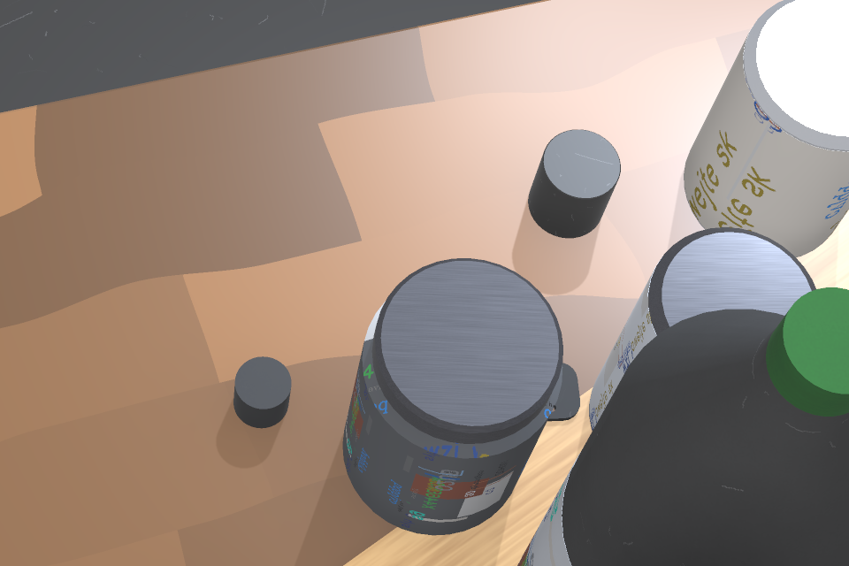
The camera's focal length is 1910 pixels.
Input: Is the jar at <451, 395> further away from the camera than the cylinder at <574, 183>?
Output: No
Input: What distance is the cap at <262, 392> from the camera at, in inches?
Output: 30.7 in
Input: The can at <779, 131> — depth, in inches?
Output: 30.1 in
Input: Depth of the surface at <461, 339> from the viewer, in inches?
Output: 27.3 in
